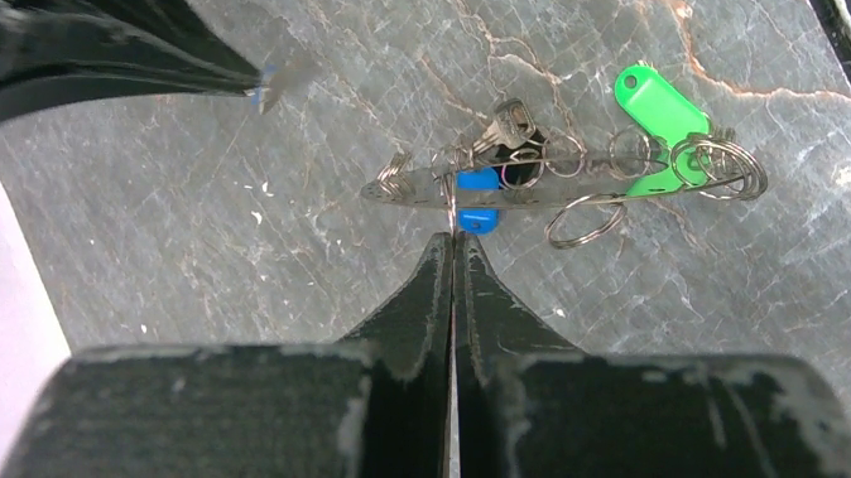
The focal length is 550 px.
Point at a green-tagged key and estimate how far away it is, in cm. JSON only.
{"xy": [659, 109], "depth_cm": 24.8}
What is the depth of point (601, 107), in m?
0.264
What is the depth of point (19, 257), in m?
0.580
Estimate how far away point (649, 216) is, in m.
0.262
